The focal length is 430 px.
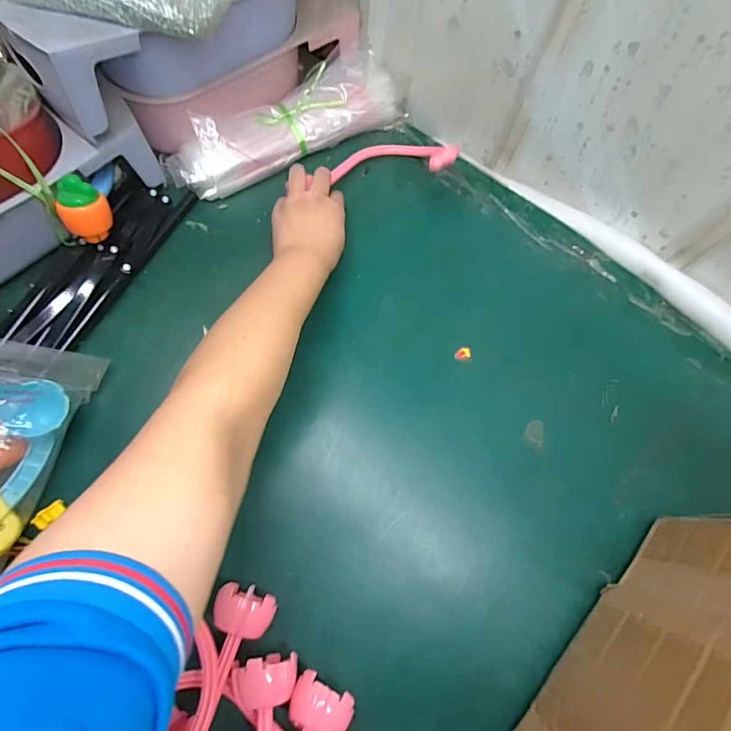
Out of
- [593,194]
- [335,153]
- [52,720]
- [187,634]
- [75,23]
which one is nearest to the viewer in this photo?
[52,720]

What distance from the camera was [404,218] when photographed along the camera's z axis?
516mm

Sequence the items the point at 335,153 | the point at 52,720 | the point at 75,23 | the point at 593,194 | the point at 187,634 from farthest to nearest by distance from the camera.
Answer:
the point at 335,153 → the point at 593,194 → the point at 75,23 → the point at 187,634 → the point at 52,720

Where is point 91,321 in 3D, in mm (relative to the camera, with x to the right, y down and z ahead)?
(-288, -47, 455)

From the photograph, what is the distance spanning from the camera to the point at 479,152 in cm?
55.2

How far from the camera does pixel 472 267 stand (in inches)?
19.43

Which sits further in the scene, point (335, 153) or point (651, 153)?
point (335, 153)

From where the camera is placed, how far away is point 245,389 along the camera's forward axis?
0.268 meters

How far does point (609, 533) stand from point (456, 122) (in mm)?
497

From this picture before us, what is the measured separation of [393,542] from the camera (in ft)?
1.329

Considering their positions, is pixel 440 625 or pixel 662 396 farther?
pixel 662 396

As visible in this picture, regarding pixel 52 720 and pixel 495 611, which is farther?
pixel 495 611

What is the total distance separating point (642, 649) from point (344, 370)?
321 millimetres

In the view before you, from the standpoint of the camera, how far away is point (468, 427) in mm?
441

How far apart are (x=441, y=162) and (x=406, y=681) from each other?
18.72 inches

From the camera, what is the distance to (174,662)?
0.173 m

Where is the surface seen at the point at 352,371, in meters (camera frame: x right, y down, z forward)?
(-0.013, 0.007, 0.449)

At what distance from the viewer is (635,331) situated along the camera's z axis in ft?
1.542

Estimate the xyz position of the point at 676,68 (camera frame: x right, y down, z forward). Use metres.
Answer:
(0.257, -0.246, 0.357)

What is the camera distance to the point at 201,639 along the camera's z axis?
32.9 centimetres

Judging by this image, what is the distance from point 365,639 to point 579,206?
51.3 centimetres

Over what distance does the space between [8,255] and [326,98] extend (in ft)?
1.256

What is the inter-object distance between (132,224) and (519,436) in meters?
0.476
